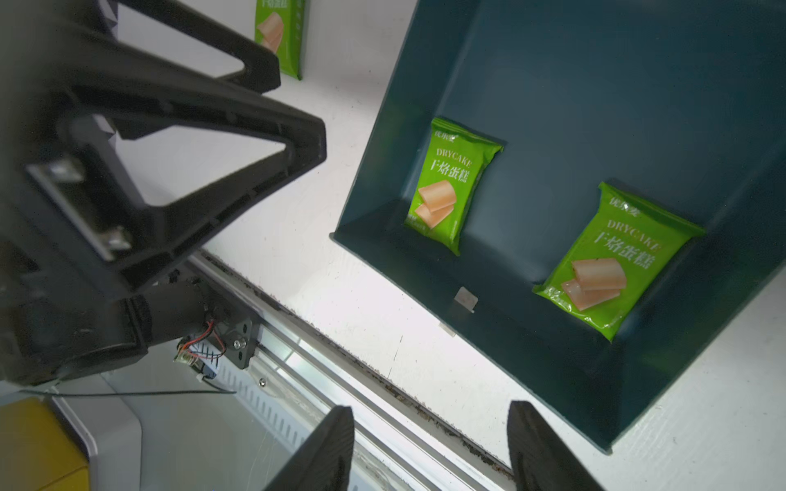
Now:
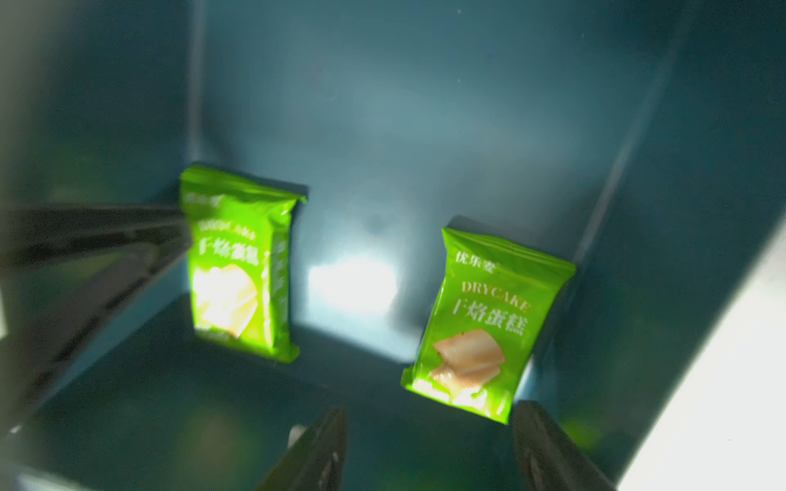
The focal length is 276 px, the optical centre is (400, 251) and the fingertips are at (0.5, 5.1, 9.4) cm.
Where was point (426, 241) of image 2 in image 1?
[580, 193]
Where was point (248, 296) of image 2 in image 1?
[449, 202]
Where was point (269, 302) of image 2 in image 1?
[462, 209]
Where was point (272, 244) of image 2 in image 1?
[478, 171]
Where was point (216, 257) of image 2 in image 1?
[438, 174]
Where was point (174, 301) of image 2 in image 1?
[391, 201]
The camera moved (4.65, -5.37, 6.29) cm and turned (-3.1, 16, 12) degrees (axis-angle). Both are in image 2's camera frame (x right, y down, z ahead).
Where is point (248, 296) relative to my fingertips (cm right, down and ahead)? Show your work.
In image 1: (449, 202)
Lens distortion: small
Corrected for the turn = (449, 202) rotated by (3.1, -16, -12) degrees = (359, 186)
Disparity in x = 359 - 248 = 111 px
Pixels from centre = 359 - 400 = -41 px
Depth = (focal length × move right - pixels from centre × move ahead) / disparity = (276 × 4.65 - (-41) × 6.29) / 111 = (1283.4 - (-257.89)) / 111 = 1541.29 / 111 = 13.9 cm
Right of the camera ≈ -7.7 cm
Down from the camera ≈ 2.1 cm
Offset = (right, down, depth) - fingertips = (-7.7, 2.1, 13.9) - (0.5, 5.1, 9.4) = (-8.2, -3.0, 4.5) cm
Between the fingers? no
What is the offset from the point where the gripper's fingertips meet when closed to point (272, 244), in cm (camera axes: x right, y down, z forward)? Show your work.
In image 1: (478, 171)
Lens distortion: small
Corrected for the turn = (478, 171) rotated by (3.1, -16, -12) degrees = (381, 151)
Disparity in x = 381 - 272 = 109 px
Pixels from centre = 381 - 400 = -19 px
Depth = (focal length × move right - pixels from centre × move ahead) / disparity = (276 × 4.65 - (-19) × 6.29) / 109 = (1283.4 - (-119.51)) / 109 = 1402.91 / 109 = 12.9 cm
Right of the camera = (x - centre x) × depth / focal length = (272 - 400) × 12.9 / 276 = -6.0 cm
Down from the camera = (y - centre y) × depth / focal length = (244 - 251) × 12.9 / 276 = -0.3 cm
Offset = (right, down, depth) - fingertips = (-6.0, -0.3, 12.9) - (0.5, 5.1, 9.4) = (-6.5, -5.4, 3.5) cm
Between the fingers? no
